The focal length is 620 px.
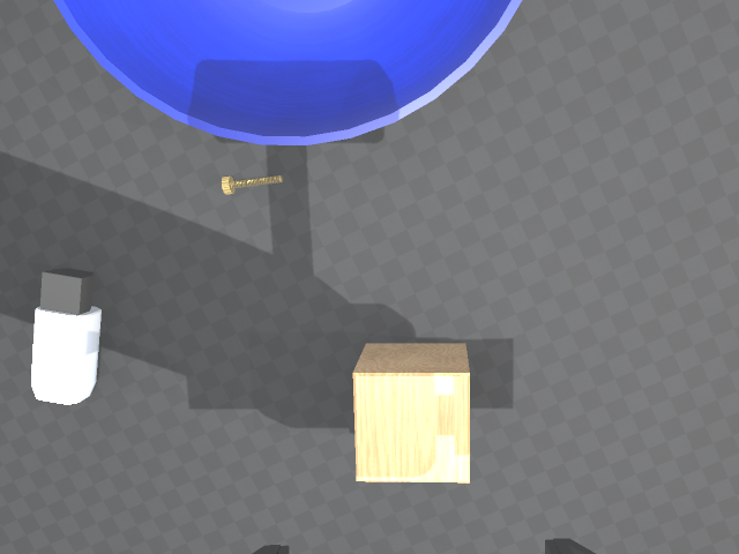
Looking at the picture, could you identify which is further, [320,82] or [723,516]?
[723,516]

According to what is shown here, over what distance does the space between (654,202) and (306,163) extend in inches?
5.51

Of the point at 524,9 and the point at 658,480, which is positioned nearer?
the point at 524,9

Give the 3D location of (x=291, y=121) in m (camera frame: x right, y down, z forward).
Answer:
(-0.028, -0.055, 0.223)

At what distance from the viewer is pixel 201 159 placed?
0.260m

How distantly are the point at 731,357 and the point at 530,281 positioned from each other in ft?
0.288

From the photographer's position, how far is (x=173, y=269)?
26.9 centimetres

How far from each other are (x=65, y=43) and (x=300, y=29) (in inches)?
3.84

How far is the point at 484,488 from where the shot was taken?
10.58 inches

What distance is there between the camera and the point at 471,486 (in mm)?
269

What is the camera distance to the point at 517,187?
24.7 cm

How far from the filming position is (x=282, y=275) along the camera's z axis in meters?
0.264

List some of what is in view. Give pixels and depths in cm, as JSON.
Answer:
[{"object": "plug", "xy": [65, 337], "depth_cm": 25.8}, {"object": "block", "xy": [412, 412], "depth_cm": 22.3}, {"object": "bolt", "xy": [232, 185], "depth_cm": 25.5}]

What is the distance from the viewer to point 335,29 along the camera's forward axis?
241mm

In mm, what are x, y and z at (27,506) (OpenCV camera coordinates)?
(-157, 105, 295)

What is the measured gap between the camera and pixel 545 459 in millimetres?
264

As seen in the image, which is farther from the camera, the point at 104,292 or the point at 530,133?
the point at 104,292

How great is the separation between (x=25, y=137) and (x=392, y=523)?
0.227 meters
